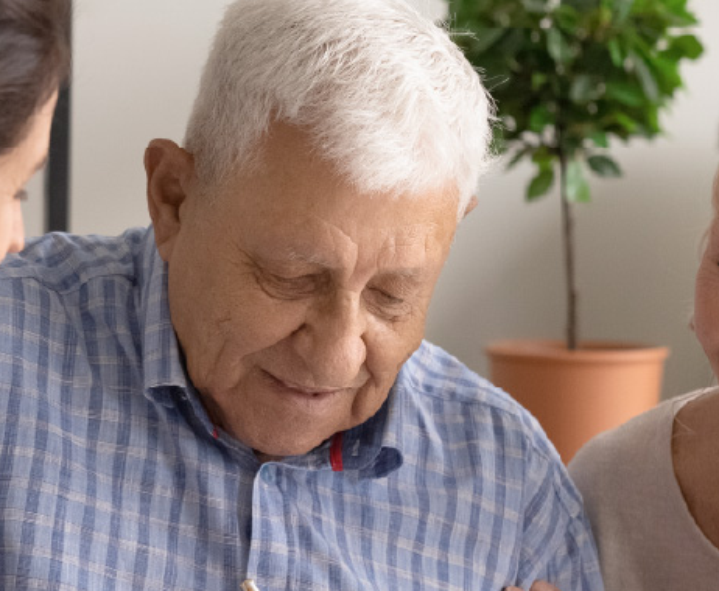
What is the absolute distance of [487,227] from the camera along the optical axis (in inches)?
178

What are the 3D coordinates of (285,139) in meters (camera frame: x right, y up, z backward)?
(-0.06, 0.13, -1.36)

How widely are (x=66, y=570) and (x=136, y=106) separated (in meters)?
3.14

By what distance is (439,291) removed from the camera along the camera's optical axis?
4.52 m

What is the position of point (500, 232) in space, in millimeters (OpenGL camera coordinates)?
(389, 173, -4532)

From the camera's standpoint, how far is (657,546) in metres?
1.65

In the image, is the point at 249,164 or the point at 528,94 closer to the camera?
the point at 249,164

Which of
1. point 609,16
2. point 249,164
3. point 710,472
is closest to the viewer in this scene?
point 249,164

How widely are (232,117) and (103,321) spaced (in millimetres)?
233

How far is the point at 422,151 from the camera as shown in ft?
4.47

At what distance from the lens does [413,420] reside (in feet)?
5.04

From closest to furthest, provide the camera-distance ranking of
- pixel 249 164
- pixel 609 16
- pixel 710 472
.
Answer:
pixel 249 164 < pixel 710 472 < pixel 609 16

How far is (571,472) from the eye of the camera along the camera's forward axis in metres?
1.74

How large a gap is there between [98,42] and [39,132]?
355 centimetres

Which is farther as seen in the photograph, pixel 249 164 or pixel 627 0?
pixel 627 0

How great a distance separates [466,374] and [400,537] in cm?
20

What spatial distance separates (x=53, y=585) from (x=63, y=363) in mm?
211

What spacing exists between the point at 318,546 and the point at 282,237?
0.28m

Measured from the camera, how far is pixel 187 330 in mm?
1444

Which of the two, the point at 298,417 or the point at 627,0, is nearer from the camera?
the point at 298,417

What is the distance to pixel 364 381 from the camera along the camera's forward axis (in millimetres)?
1434

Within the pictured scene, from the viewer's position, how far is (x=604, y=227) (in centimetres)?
449

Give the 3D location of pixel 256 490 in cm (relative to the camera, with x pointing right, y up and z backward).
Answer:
(-9, -17, -143)
